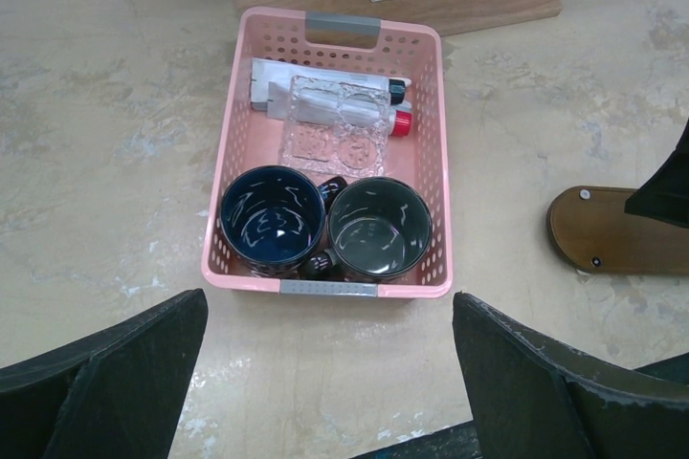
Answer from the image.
Relative to the end effector, the wooden board at (640,246) falls on the right.
The left-right offset of the pink basket at (407,53) with respect to the end effector is 7.3 centimetres to the right.
The wooden board at (640,246) is at a depth of 44.5 centimetres.
